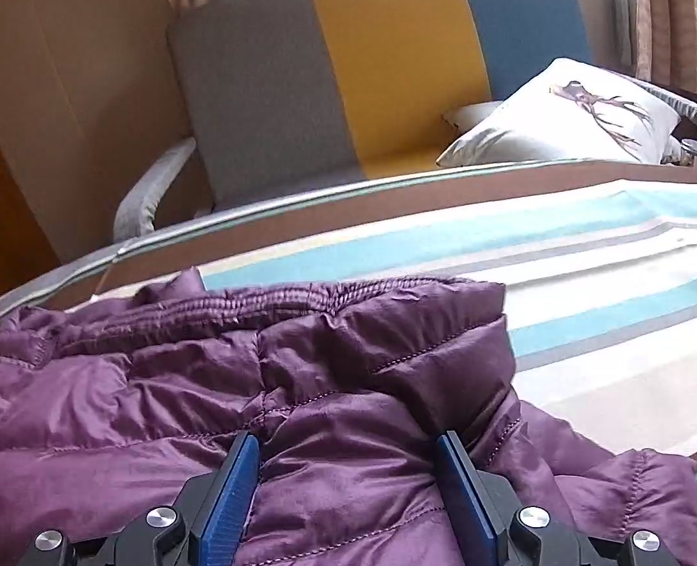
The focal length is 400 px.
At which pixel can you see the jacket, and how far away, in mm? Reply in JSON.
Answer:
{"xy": [101, 428], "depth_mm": 117}

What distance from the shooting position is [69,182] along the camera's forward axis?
1.162 metres

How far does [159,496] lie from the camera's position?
0.094m

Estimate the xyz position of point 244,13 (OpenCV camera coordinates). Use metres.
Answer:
(-0.238, -0.648, 0.759)

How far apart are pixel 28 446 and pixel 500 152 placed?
615 mm

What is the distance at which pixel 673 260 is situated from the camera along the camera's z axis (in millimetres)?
188

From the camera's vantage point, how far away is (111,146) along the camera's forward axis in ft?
3.666

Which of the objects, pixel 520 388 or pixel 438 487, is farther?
pixel 520 388

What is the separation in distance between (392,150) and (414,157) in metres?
0.075

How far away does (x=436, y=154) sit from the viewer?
33.60 inches

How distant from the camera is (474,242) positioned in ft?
0.767

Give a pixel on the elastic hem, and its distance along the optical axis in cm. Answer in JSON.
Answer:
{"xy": [315, 299], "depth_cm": 14.6}

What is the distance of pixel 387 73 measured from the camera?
33.05 inches

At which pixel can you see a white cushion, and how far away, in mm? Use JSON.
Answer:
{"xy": [568, 111], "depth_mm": 548}

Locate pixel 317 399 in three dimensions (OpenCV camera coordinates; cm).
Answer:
(-1.0, 3.6, 12.0)

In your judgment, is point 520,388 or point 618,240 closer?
point 520,388

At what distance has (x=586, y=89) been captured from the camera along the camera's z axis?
586 millimetres

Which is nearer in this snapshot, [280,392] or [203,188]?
[280,392]

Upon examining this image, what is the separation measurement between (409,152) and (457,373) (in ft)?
2.801

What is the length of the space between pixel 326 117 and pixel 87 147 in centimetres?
87.6
